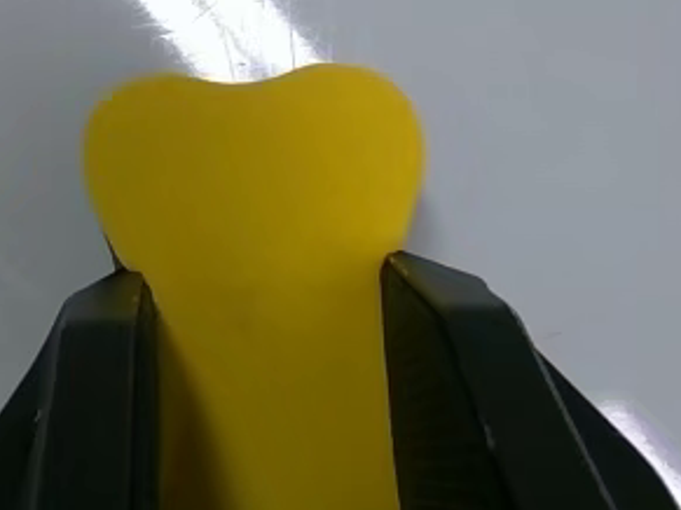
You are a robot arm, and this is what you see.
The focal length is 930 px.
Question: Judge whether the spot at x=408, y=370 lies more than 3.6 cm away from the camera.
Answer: yes

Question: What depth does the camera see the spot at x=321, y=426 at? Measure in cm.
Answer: Somewhere near 9.4 cm.

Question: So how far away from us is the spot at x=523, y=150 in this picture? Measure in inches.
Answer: 5.2 in or so.

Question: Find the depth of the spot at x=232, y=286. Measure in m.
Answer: Its depth is about 0.095 m.

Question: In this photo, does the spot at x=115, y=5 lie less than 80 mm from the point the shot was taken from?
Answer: no

